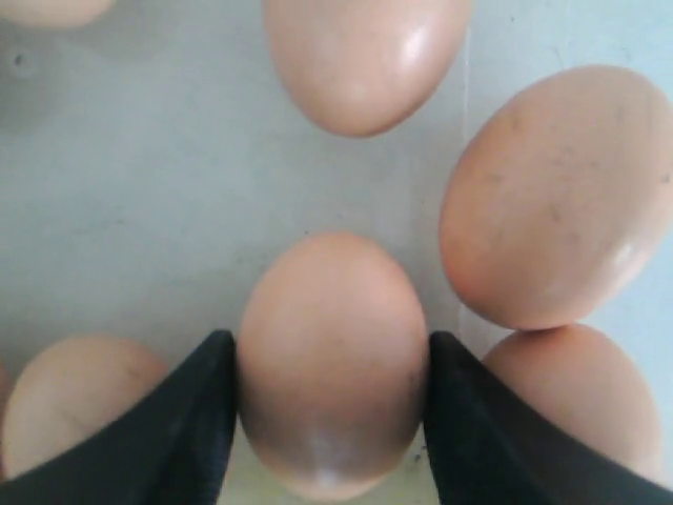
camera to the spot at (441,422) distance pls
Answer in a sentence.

The photo places the spot at (441,422) at a depth of 10.4 cm.

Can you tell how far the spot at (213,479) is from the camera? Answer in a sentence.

Along the camera's viewing axis, the spot at (213,479) is 10.0 cm out.

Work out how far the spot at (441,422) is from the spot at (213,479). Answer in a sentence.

The direct distance between the spot at (441,422) and the spot at (213,479) works out to 4.5 cm.

